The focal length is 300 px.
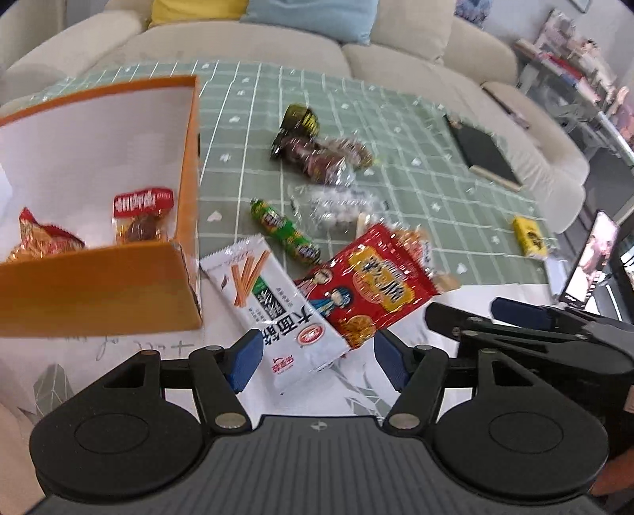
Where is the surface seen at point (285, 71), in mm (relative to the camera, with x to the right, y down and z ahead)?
(-70, -417, 538)

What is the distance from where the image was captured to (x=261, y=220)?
0.279m

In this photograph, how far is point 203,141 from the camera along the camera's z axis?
0.348 meters

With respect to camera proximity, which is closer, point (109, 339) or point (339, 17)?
point (109, 339)

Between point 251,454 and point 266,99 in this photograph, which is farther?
point 266,99

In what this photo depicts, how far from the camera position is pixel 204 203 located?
0.293 meters

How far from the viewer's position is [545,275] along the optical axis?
14.79 inches

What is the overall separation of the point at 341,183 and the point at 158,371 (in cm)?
29.0

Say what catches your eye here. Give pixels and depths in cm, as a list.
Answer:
- white packet [274,309]: 22.6 cm

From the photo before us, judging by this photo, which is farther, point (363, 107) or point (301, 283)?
point (363, 107)

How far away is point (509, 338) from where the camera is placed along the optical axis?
111 mm

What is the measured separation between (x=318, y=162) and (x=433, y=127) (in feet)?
1.168

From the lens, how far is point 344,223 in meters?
0.312

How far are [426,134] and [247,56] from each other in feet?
1.435

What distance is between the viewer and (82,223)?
239 millimetres

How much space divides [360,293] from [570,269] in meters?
0.441

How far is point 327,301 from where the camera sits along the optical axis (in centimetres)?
23.9

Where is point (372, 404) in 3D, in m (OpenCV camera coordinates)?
(0.044, 0.115, 0.220)
